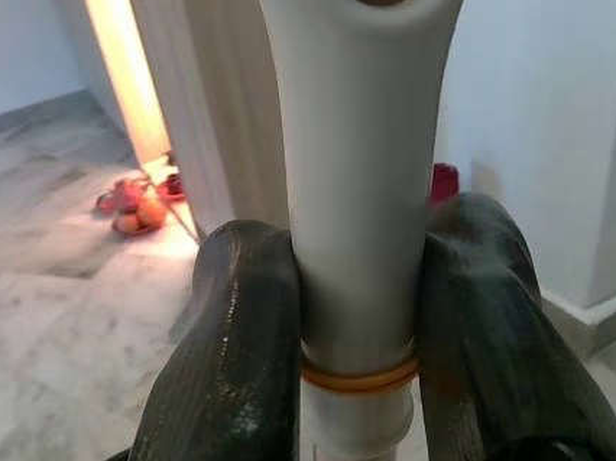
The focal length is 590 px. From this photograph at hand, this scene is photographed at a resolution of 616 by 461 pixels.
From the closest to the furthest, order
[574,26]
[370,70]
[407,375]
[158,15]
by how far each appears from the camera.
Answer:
[370,70] → [407,375] → [574,26] → [158,15]

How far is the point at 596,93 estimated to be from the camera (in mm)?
835

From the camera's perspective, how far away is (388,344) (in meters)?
0.09

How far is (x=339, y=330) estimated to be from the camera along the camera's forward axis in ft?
0.29

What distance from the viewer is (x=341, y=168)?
2.94 inches

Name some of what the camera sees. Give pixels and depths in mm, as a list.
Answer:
- broom handle [356,133]: 72 mm

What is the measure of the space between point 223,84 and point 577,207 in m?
0.60

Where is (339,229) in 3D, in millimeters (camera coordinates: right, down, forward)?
(4, 0, 80)

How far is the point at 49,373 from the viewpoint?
1.22 meters

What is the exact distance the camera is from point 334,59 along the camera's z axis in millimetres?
66

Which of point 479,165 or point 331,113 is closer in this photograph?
point 331,113

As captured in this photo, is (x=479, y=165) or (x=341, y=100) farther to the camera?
(x=479, y=165)

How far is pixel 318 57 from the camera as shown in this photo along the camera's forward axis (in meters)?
0.07

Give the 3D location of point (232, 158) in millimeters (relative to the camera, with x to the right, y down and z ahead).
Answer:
(-133, -128, 1036)

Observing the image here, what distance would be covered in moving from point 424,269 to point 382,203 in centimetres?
1.8

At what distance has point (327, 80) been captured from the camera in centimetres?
6.8

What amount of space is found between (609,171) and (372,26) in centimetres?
90.8
